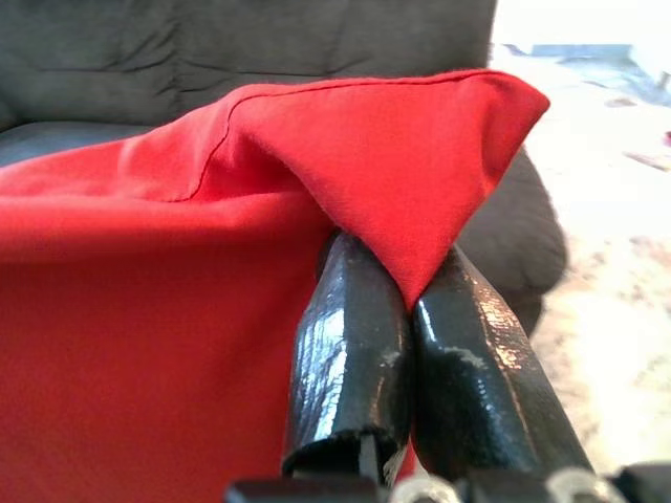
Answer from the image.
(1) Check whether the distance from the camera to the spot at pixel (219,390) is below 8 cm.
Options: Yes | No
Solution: No
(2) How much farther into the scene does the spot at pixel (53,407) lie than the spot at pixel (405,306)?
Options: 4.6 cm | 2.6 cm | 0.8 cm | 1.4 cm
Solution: 4.6 cm
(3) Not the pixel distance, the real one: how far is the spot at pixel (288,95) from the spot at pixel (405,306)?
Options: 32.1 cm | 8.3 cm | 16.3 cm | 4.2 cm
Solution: 4.2 cm
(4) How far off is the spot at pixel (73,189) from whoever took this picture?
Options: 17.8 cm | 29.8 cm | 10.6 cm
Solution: 10.6 cm
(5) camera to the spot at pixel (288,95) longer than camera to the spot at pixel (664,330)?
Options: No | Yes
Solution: No
